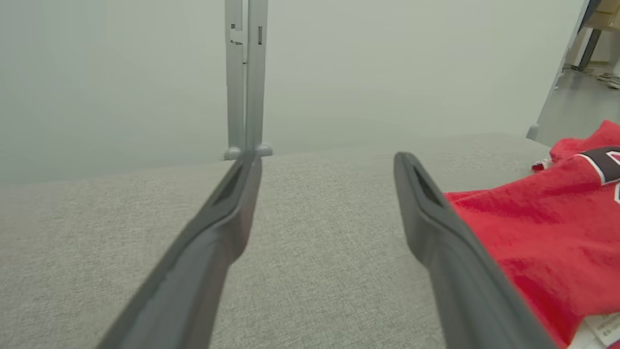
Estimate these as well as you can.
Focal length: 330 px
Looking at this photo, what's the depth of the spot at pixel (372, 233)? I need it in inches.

The picture puts the spot at pixel (372, 233) at a depth of 12.7 inches.

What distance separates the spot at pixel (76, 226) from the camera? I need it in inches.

The depth of the spot at pixel (76, 226) is 11.9 inches.

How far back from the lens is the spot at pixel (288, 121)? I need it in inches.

The depth of the spot at pixel (288, 121) is 30.1 inches.

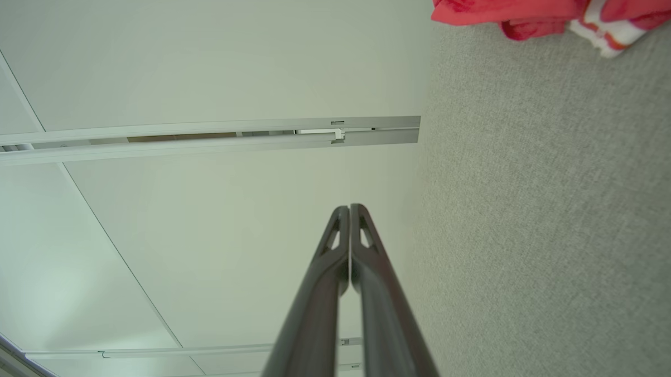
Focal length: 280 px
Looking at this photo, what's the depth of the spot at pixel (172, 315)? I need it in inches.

The picture puts the spot at pixel (172, 315) at a depth of 44.6 inches.

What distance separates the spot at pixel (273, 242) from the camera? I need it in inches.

The depth of the spot at pixel (273, 242) is 37.0 inches.

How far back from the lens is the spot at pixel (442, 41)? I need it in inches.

The depth of the spot at pixel (442, 41) is 12.5 inches.

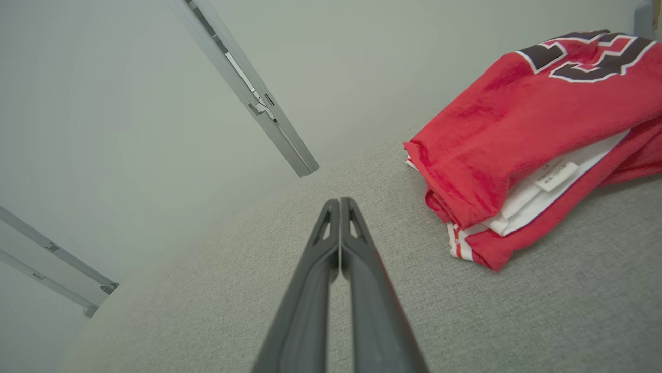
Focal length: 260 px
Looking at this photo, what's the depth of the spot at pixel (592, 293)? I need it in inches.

The picture puts the spot at pixel (592, 293) at a depth of 5.8 inches.

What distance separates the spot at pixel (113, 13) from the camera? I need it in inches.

The depth of the spot at pixel (113, 13) is 22.4 inches.

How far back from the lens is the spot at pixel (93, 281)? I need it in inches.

The depth of the spot at pixel (93, 281) is 41.1 inches.

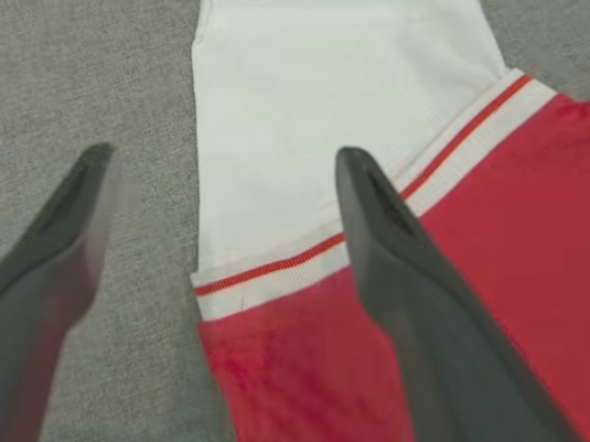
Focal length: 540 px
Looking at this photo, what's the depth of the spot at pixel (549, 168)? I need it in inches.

The picture puts the spot at pixel (549, 168) at a depth of 9.2 inches.

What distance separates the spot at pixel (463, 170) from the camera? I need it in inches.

The depth of the spot at pixel (463, 170) is 9.0 inches.

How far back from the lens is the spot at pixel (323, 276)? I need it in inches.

The depth of the spot at pixel (323, 276) is 8.5 inches.

